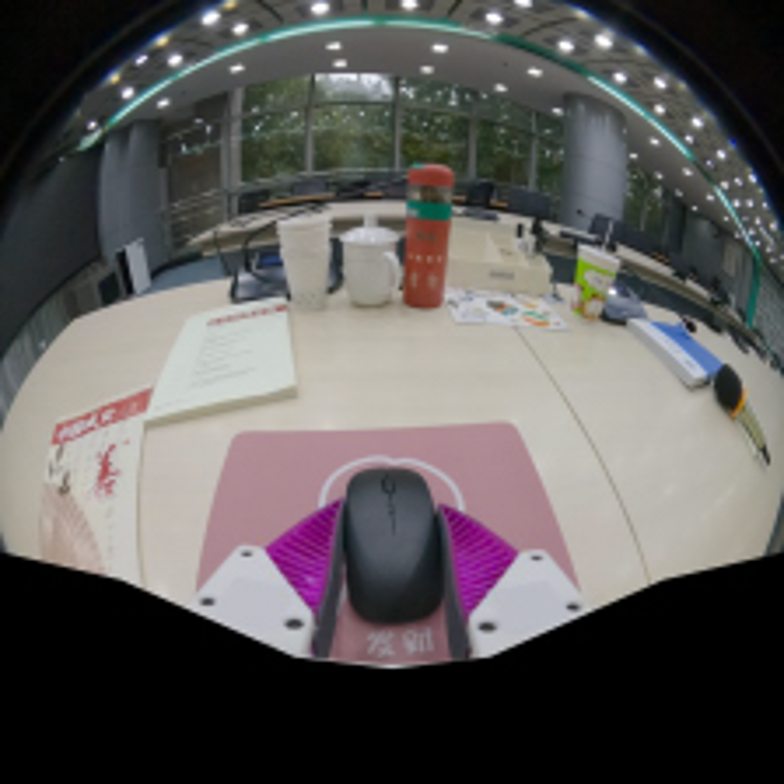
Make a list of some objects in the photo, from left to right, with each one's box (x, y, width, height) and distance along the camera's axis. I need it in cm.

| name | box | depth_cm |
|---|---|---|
| white paper notepad | [147, 298, 151, 126] | 33.7 |
| pink mouse pad | [200, 424, 378, 241] | 21.9 |
| white paper cup | [276, 214, 56, 98] | 37.8 |
| white ceramic mug | [343, 217, 59, 91] | 39.5 |
| red bottle | [402, 164, 53, 144] | 34.8 |
| colorful sticker sheet | [444, 287, 123, 42] | 48.1 |
| beige cardboard box | [448, 220, 105, 78] | 54.9 |
| green and white cup | [570, 245, 50, 77] | 41.8 |

